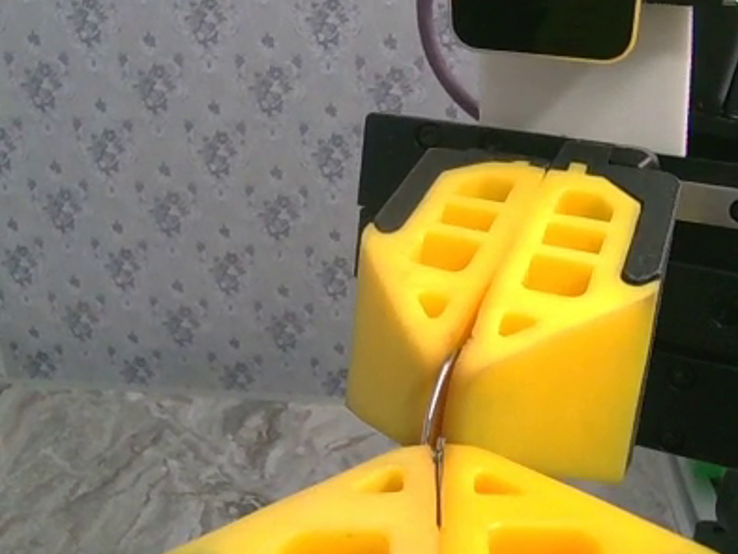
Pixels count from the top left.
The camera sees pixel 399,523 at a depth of 7 cm.
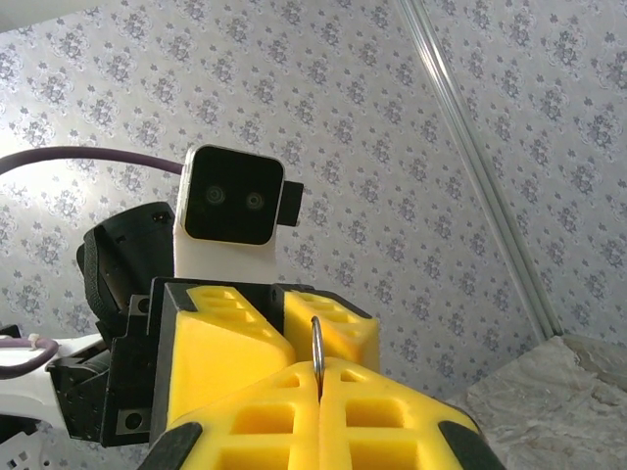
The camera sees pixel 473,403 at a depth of 67 cm.
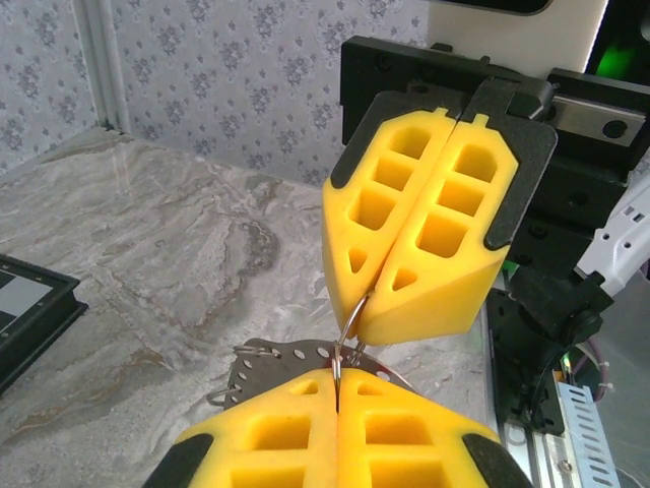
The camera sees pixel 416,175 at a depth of 11 cm.
